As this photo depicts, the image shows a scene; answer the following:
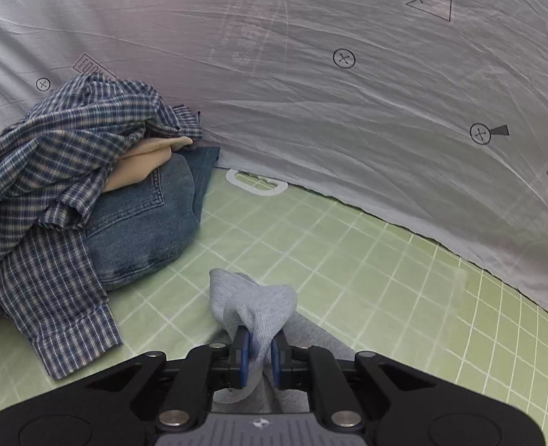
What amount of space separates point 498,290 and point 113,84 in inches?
21.96

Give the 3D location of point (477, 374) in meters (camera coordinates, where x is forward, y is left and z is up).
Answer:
(0.220, -0.218, -0.148)

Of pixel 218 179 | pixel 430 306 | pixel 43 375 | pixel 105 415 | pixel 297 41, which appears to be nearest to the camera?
pixel 105 415

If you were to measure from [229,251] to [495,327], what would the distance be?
1.116 ft

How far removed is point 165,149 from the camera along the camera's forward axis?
1.122 feet

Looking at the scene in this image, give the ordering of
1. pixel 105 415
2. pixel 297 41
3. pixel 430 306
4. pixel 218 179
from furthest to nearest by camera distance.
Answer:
pixel 218 179
pixel 297 41
pixel 430 306
pixel 105 415

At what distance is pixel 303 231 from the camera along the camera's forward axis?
0.360m

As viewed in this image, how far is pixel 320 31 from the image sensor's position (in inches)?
12.51

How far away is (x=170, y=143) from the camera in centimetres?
34.3

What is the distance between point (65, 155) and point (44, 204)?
0.152 ft

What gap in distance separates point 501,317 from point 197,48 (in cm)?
57.0

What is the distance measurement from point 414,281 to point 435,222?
0.354ft

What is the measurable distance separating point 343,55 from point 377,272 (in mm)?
273

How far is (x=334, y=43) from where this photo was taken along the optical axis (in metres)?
0.319

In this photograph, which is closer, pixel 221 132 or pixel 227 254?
pixel 227 254

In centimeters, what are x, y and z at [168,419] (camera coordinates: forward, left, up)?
(5.2, 2.4, -4.4)

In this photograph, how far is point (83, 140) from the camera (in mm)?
208

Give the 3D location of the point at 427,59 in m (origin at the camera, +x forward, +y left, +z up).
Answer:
(0.270, -0.180, 0.199)

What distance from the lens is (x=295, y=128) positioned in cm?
40.8

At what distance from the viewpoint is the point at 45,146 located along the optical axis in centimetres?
17.8

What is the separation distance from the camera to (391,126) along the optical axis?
339 mm

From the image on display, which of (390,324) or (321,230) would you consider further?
(321,230)

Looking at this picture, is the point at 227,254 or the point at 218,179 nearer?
the point at 227,254
